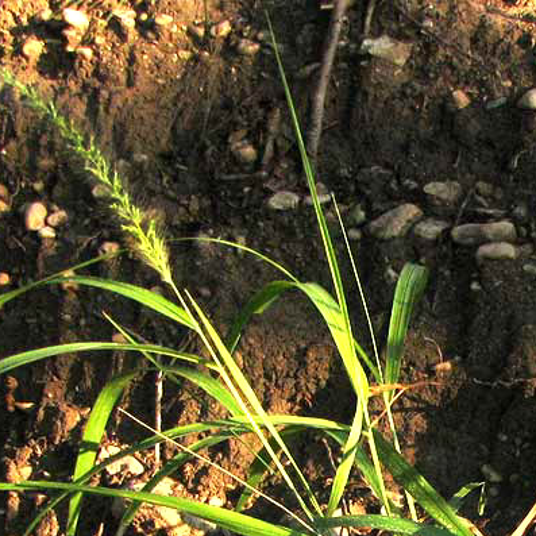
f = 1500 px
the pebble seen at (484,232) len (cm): 3.6
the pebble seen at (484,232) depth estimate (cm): 83.8
